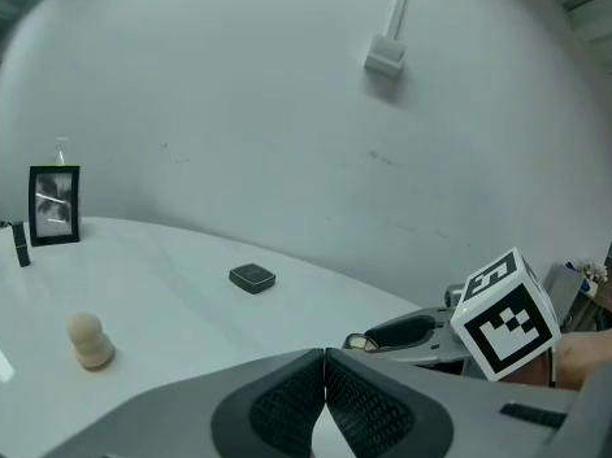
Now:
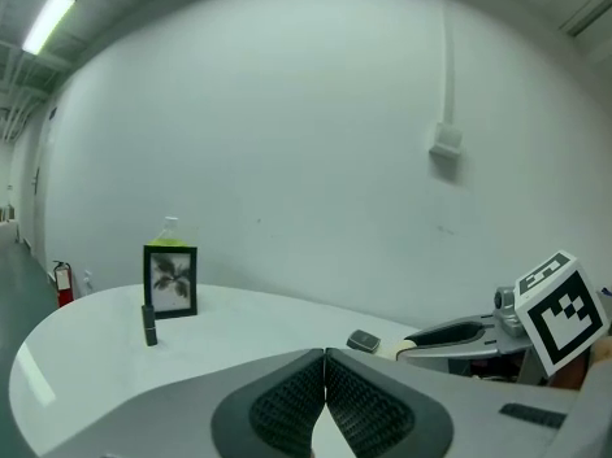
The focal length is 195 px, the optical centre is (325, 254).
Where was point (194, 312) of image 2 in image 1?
[76, 238]
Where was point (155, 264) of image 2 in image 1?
[39, 185]
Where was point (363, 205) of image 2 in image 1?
[276, 121]
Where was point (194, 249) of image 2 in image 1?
[76, 168]
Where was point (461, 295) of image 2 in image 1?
[396, 238]
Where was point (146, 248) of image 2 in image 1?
[32, 169]
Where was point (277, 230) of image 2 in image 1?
[182, 153]
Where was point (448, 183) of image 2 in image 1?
[386, 103]
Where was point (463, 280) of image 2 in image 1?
[398, 221]
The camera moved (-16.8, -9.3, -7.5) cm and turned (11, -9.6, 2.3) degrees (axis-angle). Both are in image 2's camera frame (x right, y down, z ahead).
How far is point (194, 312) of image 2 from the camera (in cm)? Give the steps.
Match in image 1: (76, 238)
Lens distortion: too large to triangulate
Depth by eye ~ 39.1 cm
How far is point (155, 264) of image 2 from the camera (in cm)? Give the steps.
Match in image 1: (39, 185)
Lens distortion: too large to triangulate
Depth by eye ~ 32.9 cm
